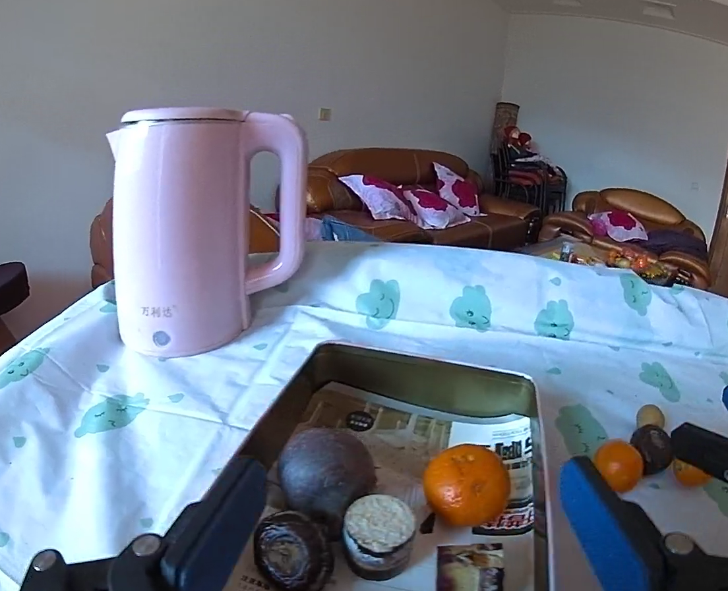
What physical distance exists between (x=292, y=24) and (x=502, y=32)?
287.2 centimetres

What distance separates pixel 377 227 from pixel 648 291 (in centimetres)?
168.5

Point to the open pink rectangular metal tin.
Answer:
(539, 560)

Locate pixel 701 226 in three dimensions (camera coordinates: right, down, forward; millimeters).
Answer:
(3286, -835, 2942)

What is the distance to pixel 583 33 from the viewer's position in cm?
326.0

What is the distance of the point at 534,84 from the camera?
3815 mm

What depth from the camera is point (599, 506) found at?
0.254 feet

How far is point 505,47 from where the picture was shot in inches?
152.79

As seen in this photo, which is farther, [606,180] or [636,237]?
[606,180]

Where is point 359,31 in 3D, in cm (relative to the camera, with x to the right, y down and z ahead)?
(-9.4, -198.8, 256.0)

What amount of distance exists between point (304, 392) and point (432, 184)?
117.12 inches

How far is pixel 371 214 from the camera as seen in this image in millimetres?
2288

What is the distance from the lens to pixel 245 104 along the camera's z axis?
7.133 feet

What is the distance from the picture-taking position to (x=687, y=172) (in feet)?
9.61

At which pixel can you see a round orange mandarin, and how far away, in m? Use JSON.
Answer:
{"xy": [466, 484], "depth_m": 0.173}

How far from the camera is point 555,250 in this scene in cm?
194.6

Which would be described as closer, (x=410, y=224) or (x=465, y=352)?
(x=465, y=352)

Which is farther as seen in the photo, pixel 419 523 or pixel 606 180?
pixel 606 180

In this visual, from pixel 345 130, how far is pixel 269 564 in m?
2.96
